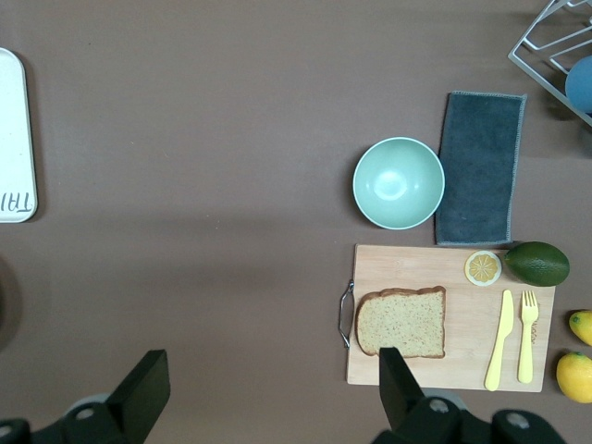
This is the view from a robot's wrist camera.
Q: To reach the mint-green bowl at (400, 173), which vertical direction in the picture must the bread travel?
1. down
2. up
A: 2
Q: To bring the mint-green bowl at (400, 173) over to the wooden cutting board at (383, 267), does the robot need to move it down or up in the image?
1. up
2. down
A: 2
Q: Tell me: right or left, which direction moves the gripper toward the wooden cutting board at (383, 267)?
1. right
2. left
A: 1
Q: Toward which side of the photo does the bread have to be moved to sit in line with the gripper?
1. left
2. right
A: 1
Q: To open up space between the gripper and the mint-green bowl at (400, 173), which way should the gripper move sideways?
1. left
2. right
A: 1
